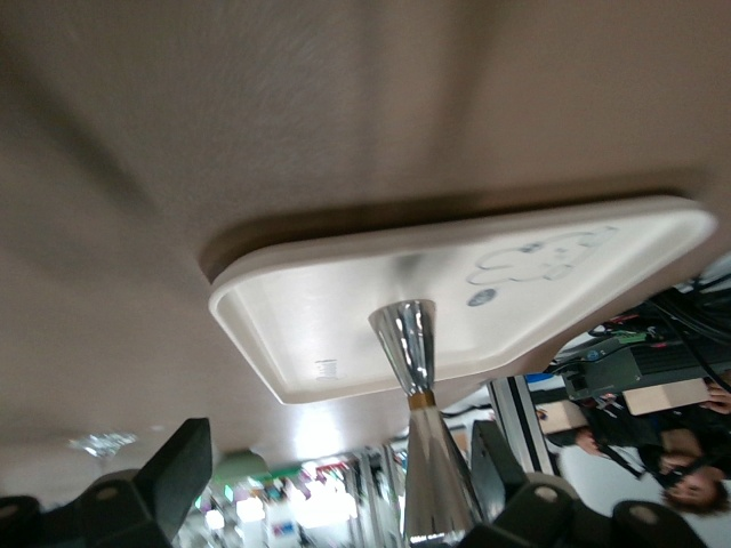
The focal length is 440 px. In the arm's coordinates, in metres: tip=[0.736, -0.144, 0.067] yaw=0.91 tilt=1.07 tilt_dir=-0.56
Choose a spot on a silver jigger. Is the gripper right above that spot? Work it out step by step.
Silver jigger: pixel (442, 508)
Where the gripper would land: (313, 278)
Offset right in the picture ≈ 0.038 m
Offset up in the picture ≈ -0.064 m
Picture right, in the arm's axes = (cos(yaw), sin(yaw)) = (cos(0.91), sin(0.91)) = (0.614, 0.790)
Picture up, in the arm's axes = (-sin(yaw), cos(yaw)) = (-0.790, 0.614)
Move = offset right · picture right + offset up · picture up = 0.038 · (0.614, 0.790) + (-0.064) · (-0.790, 0.614) = (0.074, -0.009) m
New position = tip + move = (0.736, -0.144) + (0.074, -0.009) = (0.810, -0.153) m
Distance to move = √(0.074² + (-0.009)²) = 0.075 m
Lined up (within 0.02 m)? 0.075 ≥ 0.02, so no
